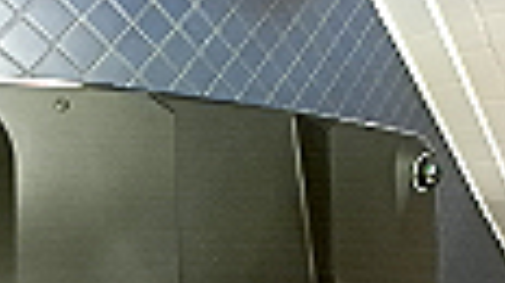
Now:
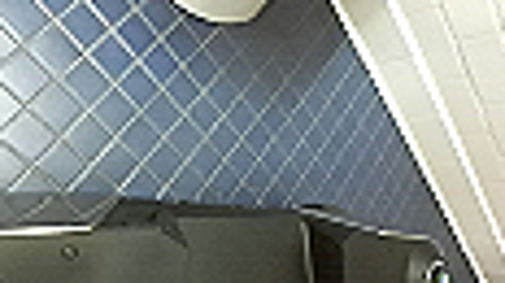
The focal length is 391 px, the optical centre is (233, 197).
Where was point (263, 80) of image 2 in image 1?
out of view
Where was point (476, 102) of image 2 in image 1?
[476, 15]
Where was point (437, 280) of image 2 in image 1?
[424, 172]
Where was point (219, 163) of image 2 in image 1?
[215, 77]
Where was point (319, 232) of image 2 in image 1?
[306, 120]
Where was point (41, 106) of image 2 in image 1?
[33, 14]
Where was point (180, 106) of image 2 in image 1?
[172, 18]
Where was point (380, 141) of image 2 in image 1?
[379, 62]
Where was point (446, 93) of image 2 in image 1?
[444, 7]
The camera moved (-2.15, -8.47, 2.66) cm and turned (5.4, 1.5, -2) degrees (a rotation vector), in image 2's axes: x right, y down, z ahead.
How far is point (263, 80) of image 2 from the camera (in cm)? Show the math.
In image 1: out of view, so can't triangulate
Depth ≈ 70.3 cm
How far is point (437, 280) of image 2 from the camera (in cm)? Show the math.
In image 1: (424, 172)
Lens distortion: small
Without the rotation = (424, 172) rotated by (-5.4, -1.5, 2) degrees = (411, 215)
Shift in y = 215 − 280 = -65 px
Pixels from centre = 215 − 197 = 18 px
Depth = (focal length × move down − pixels from centre × move ahead) ÷ shift = (391 × (-8.47) − 18 × 2.66) ÷ (-65) = (-3311.77 − 47.88) ÷ (-65) = -3359.65 ÷ (-65) = 51.7 cm
